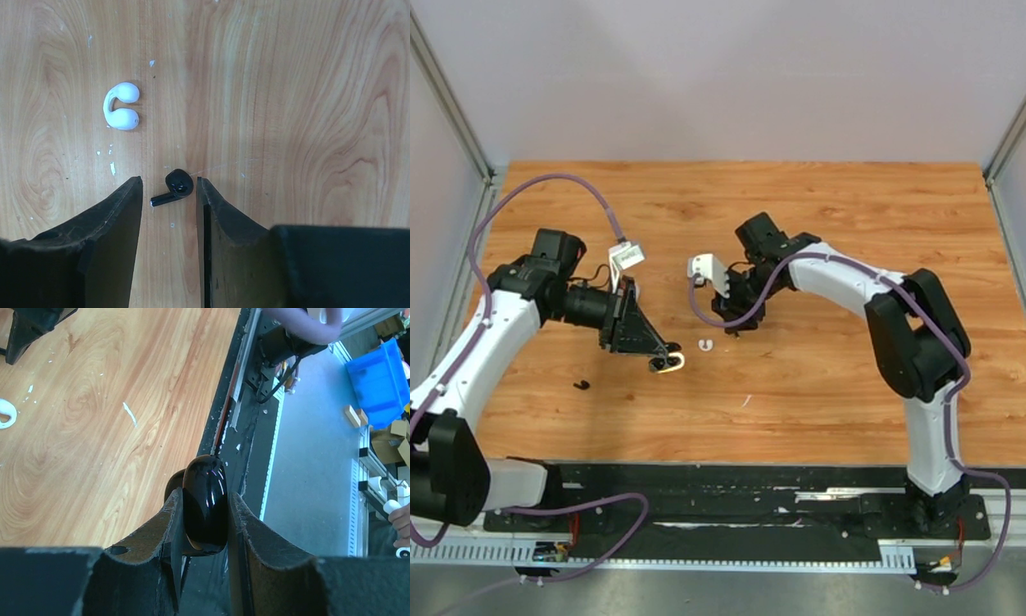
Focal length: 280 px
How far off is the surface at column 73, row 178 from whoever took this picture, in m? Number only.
0.173
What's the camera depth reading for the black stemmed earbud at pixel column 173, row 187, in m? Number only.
0.170
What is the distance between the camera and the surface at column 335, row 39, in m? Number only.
0.166
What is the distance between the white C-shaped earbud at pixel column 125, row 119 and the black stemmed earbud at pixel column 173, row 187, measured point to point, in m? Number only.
0.051
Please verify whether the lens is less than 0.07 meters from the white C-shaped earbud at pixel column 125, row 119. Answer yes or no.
No.
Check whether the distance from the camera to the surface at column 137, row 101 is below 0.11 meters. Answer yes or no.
No.
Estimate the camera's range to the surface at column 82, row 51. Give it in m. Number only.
0.159
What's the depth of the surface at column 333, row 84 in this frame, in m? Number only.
0.171
